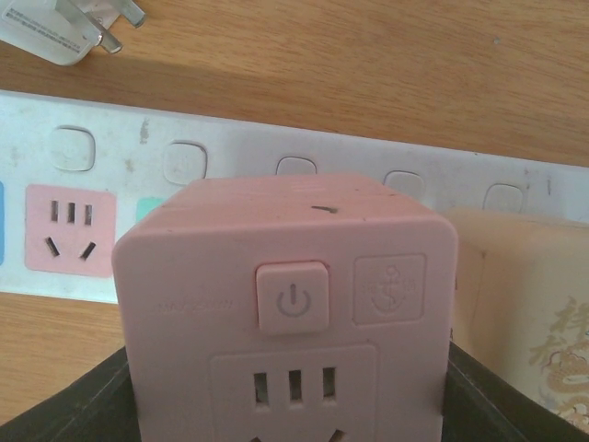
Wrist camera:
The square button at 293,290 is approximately 0.5 inches in width.
